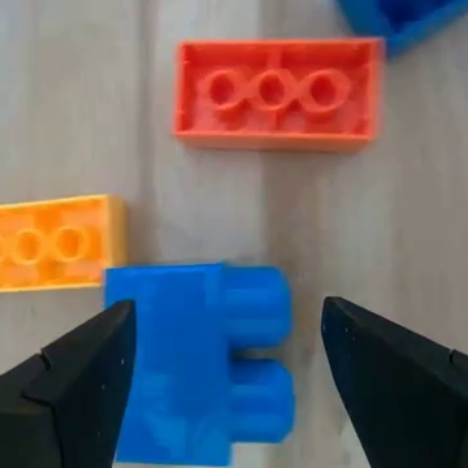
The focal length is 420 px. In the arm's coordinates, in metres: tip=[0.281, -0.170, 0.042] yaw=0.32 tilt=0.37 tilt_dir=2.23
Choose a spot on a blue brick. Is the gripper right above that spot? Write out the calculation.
Blue brick: at (204, 358)
Where the gripper would land: (230, 300)
Gap right in the image: about -0.007 m
Gap up in the image: about -0.018 m
Image right, in the arm's axes = (cos(yaw), sin(yaw)) = (cos(0.32), sin(0.32)) = (0.949, 0.315)
Image up, in the arm's axes = (-sin(yaw), cos(yaw)) = (-0.315, 0.949)
Move = gap right * image right + gap up * image up = -0.007 * (0.949, 0.315) + (-0.018) * (-0.315, 0.949) = (-0.001, -0.019) m
Goal = tip + move = (0.281, -0.170) + (-0.001, -0.019) = (0.280, -0.189) m
Length of the move = sqrt((-0.001)^2 + (-0.019)^2) = 0.019 m
Lined up (within 0.02 m)? 0.019 < 0.02, so yes
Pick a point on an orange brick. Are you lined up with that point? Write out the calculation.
Orange brick: at (277, 90)
Where the gripper would land: (230, 300)
Gap right in the image: about 0.016 m
Gap up in the image: about 0.066 m
Image right, in the arm's axes = (cos(yaw), sin(yaw)) = (cos(0.32), sin(0.32)) = (0.949, 0.315)
Image up, in the arm's axes = (-sin(yaw), cos(yaw)) = (-0.315, 0.949)
Move = gap right * image right + gap up * image up = 0.016 * (0.949, 0.315) + 0.066 * (-0.315, 0.949) = (-0.006, 0.068) m
Goal = tip + move = (0.281, -0.170) + (-0.006, 0.068) = (0.275, -0.102) m
Length of the move = sqrt((-0.006)^2 + 0.068^2) = 0.068 m
Lined up (within 0.02 m)? 0.068 >= 0.02, so no
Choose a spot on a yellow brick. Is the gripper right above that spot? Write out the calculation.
Yellow brick: at (33, 243)
Where the gripper would land: (230, 300)
Gap right in the image: about -0.072 m
Gap up in the image: about 0.018 m
Image right, in the arm's axes = (cos(yaw), sin(yaw)) = (cos(0.32), sin(0.32)) = (0.949, 0.315)
Image up, in the arm's axes = (-sin(yaw), cos(yaw)) = (-0.315, 0.949)
Move = gap right * image right + gap up * image up = -0.072 * (0.949, 0.315) + 0.018 * (-0.315, 0.949) = (-0.074, -0.006) m
Goal = tip + move = (0.281, -0.170) + (-0.074, -0.006) = (0.207, -0.176) m
Length of the move = sqrt((-0.074)^2 + (-0.006)^2) = 0.074 m
Lined up (within 0.02 m)? 0.074 >= 0.02, so no
